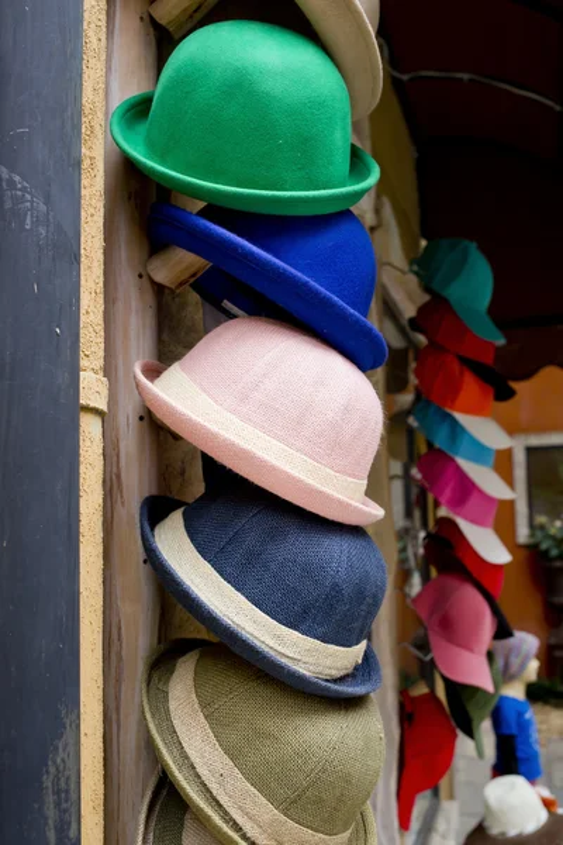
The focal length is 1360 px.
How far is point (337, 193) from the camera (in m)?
1.312
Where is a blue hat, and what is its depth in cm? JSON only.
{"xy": [273, 585], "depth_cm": 125.3}
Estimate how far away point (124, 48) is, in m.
1.405
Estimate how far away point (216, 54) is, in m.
1.281
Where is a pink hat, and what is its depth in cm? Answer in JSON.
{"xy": [276, 413], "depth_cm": 126.9}
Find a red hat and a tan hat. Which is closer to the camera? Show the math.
Red hat: at (422, 749), depth ≈ 258.7 cm
Tan hat: at (262, 751), depth ≈ 124.8 cm
Depths: 124.8 < 258.7
Answer: tan hat
